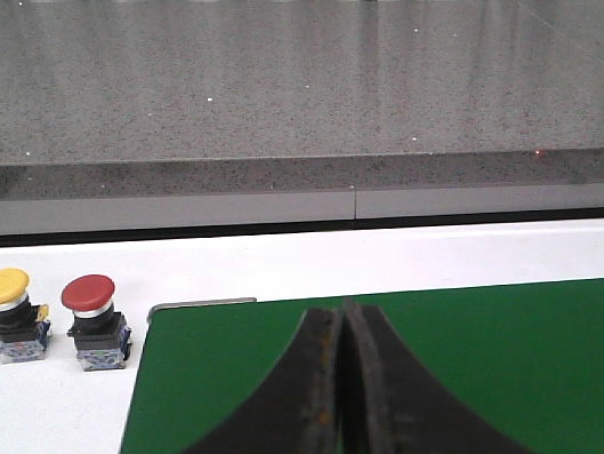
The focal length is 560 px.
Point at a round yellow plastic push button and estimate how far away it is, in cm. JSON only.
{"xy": [3, 285], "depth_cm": 43.5}
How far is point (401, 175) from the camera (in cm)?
58.9
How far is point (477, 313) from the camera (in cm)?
41.8
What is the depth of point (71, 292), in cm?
42.8
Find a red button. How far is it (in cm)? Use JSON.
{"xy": [88, 292], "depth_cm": 42.8}
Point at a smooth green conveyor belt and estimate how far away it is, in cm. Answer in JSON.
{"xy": [585, 368], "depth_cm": 37.7}
